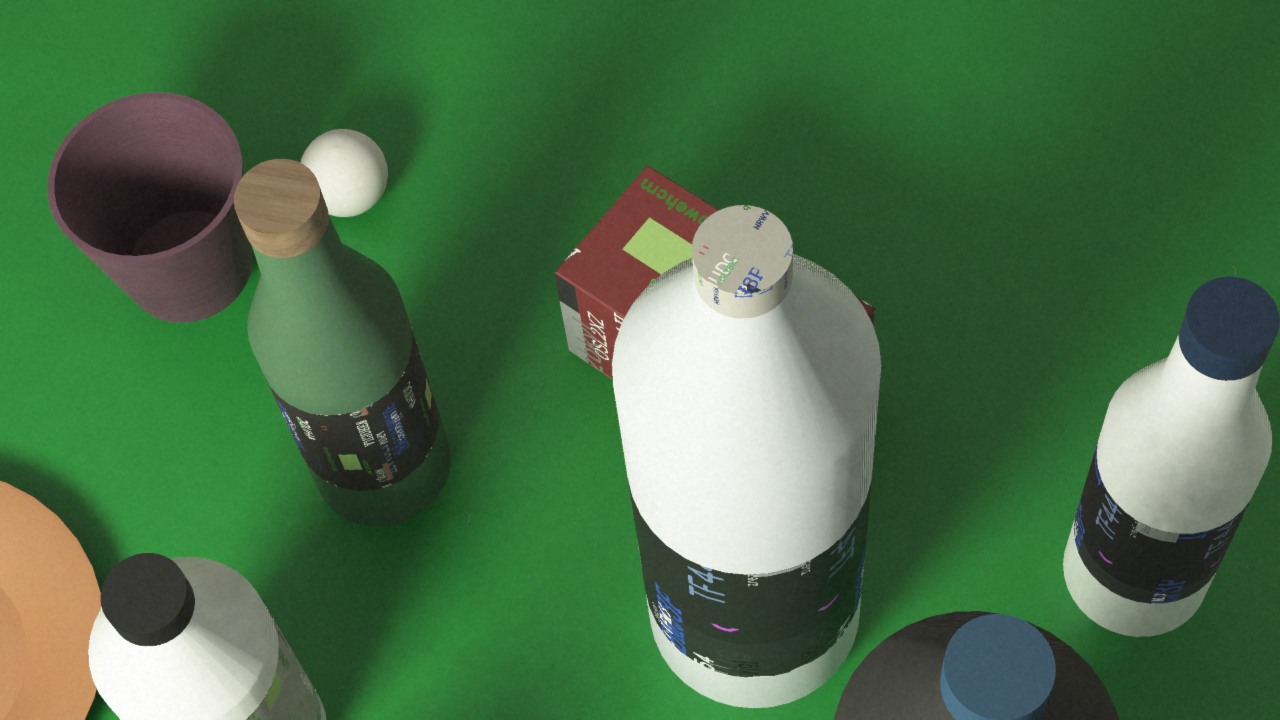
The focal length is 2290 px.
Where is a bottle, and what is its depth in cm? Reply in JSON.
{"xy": [193, 646], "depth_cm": 81.0}
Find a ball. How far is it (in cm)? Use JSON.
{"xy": [347, 171], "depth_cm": 102.0}
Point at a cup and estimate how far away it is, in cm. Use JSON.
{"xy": [156, 203], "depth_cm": 104.4}
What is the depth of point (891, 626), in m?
0.952
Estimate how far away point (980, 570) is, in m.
0.960
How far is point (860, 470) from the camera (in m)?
0.771
